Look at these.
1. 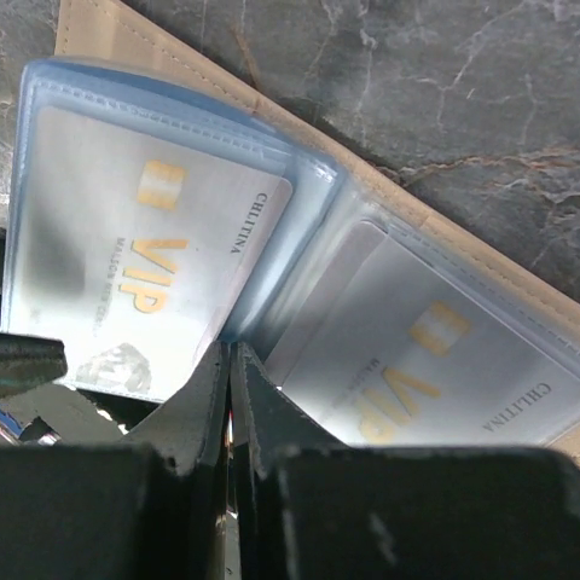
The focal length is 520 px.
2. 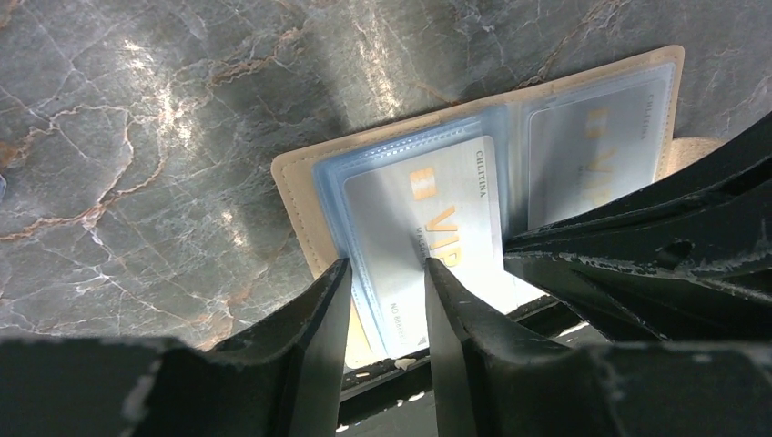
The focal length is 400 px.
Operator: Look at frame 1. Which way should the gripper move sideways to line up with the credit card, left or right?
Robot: left
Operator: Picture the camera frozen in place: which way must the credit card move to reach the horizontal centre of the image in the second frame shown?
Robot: left
